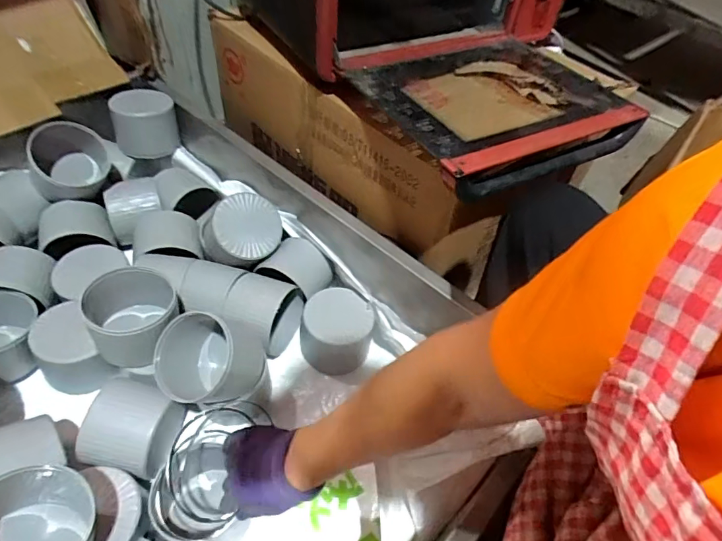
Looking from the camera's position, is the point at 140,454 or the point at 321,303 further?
the point at 321,303

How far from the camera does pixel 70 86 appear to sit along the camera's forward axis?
0.79 meters

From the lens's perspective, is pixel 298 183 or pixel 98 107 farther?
pixel 98 107

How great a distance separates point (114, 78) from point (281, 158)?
0.35 meters

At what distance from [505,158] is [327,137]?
0.925ft

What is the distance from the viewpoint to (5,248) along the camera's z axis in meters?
0.65

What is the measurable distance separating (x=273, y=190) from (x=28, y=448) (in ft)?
1.53

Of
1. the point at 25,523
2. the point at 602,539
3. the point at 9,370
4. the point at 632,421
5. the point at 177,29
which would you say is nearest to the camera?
the point at 632,421

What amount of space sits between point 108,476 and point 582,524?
46.9 centimetres

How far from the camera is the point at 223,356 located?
2.049 ft

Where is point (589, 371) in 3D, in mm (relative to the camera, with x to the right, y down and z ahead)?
(115, 51, 234)

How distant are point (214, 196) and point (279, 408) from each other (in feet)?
1.27

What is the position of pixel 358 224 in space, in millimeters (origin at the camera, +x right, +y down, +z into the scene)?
(-4, -65, 657)

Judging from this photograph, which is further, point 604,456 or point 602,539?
point 602,539

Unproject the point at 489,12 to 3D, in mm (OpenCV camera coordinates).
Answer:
(216, -433, 780)

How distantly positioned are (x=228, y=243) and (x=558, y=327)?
51.8 centimetres

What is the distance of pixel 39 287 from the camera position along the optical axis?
642mm

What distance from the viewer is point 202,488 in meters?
0.59

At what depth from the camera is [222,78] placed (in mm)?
818

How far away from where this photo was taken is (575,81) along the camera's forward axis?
65.3cm

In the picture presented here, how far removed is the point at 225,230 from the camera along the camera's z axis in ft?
2.18

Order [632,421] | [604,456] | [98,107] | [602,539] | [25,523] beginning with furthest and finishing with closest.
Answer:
[98,107] > [25,523] > [602,539] > [604,456] > [632,421]

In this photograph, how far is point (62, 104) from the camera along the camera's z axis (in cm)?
77.3
